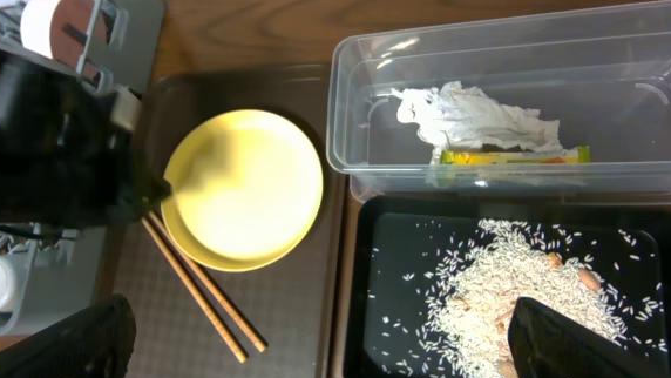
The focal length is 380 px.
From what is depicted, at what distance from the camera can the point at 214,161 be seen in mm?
467

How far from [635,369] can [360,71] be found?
1.119 feet

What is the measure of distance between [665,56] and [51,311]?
2.184 ft

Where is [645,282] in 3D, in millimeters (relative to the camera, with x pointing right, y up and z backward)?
(265, -80, -336)

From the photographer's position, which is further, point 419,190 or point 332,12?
point 332,12

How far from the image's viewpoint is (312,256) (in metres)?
0.408

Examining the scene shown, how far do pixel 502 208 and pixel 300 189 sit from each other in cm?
20.9

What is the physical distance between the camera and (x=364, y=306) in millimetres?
383

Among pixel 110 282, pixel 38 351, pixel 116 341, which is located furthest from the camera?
pixel 110 282

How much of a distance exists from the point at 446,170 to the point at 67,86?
11.47 inches

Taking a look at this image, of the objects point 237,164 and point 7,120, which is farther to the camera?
point 237,164

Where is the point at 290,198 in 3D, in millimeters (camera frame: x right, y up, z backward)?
(-52, -11, -432)

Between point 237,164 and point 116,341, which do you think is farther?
point 237,164

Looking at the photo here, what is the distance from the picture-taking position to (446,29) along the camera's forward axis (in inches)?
14.11

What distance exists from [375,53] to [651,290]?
0.317 metres

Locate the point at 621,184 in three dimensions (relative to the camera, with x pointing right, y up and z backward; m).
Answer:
(0.239, 0.003, -0.329)

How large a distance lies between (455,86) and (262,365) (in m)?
0.352

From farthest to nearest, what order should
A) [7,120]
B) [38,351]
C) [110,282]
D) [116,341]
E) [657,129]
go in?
[110,282] > [657,129] > [7,120] > [116,341] > [38,351]

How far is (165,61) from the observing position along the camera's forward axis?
53.4cm

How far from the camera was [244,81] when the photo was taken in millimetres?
491

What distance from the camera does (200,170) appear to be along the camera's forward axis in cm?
46.9

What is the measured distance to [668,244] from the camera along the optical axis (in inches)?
13.27

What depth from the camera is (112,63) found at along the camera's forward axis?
0.471 m
